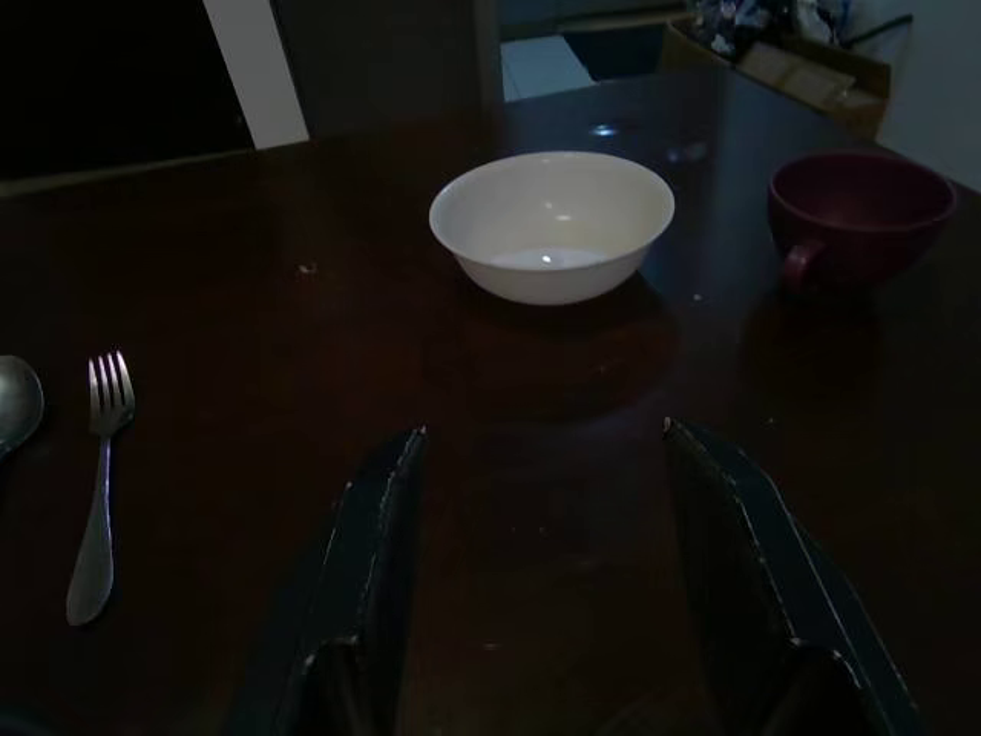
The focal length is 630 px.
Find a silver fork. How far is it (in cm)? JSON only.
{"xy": [111, 387], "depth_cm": 35.9}
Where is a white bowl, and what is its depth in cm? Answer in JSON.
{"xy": [546, 229], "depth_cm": 44.0}
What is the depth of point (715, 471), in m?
0.085
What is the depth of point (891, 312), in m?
0.365
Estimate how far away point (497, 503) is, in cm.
28.7
